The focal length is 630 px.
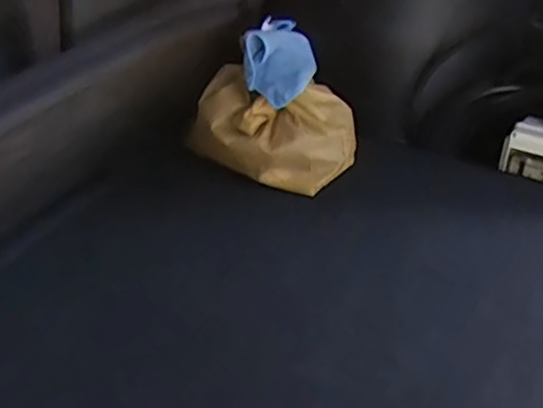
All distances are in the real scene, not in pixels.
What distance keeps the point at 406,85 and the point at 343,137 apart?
15.8cm

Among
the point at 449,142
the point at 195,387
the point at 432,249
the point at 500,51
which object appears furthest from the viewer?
the point at 449,142

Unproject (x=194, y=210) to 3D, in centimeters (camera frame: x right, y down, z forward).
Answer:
(-12.2, 1.1, 99.0)

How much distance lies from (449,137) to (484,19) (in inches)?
7.64

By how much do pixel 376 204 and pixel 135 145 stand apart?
0.372 metres

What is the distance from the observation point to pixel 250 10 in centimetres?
102.0

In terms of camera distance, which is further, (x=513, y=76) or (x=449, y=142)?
(x=449, y=142)

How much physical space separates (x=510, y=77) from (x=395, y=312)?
1.384 ft

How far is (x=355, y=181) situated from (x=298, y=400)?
40.7 centimetres

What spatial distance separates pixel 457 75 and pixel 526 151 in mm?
159

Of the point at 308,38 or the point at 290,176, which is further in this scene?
the point at 308,38

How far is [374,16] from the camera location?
39.39 inches

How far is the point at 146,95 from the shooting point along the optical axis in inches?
36.78

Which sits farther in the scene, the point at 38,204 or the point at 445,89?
the point at 445,89

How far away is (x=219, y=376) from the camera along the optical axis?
70.5 cm

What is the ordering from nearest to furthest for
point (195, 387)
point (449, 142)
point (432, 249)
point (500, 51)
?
point (195, 387)
point (432, 249)
point (500, 51)
point (449, 142)

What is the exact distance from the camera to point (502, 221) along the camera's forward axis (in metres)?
0.865

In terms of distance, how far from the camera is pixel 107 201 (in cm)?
94.8

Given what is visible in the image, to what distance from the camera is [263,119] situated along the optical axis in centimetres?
97.0

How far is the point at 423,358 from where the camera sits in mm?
703

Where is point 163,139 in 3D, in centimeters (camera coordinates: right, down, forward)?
(-16.7, -10.0, 97.5)

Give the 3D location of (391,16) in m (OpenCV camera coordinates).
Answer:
(0.190, -0.296, 0.991)

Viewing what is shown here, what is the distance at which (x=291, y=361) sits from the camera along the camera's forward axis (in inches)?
28.01
